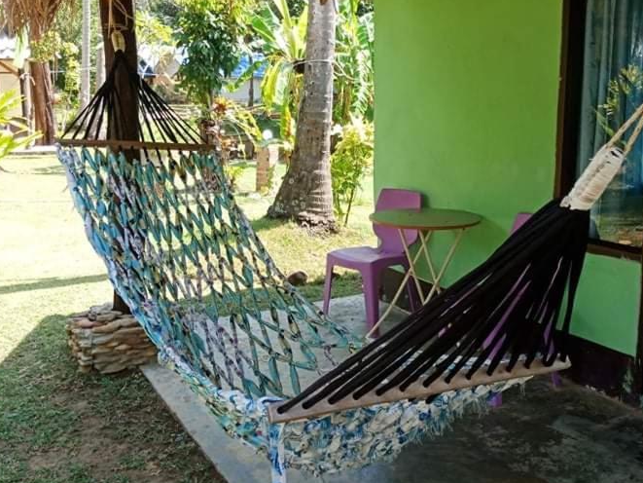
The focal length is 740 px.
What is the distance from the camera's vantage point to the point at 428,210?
4.11 metres

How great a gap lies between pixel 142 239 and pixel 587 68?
7.05ft

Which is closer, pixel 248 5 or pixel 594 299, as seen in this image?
pixel 594 299

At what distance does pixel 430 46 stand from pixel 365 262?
1318 millimetres

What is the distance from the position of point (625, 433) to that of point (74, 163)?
105 inches

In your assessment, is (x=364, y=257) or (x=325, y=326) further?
(x=364, y=257)

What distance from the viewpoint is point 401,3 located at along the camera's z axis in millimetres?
4453

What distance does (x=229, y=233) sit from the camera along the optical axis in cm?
359

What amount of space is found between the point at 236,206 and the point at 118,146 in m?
0.65

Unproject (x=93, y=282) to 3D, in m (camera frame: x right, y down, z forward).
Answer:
(-1.76, 0.32, 5.90)

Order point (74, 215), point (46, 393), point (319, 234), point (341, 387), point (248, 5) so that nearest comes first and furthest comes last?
point (341, 387) < point (46, 393) < point (319, 234) < point (74, 215) < point (248, 5)

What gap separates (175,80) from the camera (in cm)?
1103

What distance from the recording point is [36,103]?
16023 mm

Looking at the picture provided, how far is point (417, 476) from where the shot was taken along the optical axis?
2615 mm

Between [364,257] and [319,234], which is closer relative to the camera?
[364,257]

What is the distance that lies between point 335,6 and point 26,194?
5.11m

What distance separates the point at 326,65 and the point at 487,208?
12.3 feet

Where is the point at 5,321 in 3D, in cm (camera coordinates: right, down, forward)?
(-201, 51, 490)

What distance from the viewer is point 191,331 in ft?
9.88

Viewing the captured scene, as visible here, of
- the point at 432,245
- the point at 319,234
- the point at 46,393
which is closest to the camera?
the point at 46,393

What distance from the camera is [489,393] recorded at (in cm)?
209

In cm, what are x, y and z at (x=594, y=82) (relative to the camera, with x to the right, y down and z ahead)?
(122, -71, 319)

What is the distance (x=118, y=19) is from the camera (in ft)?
12.5
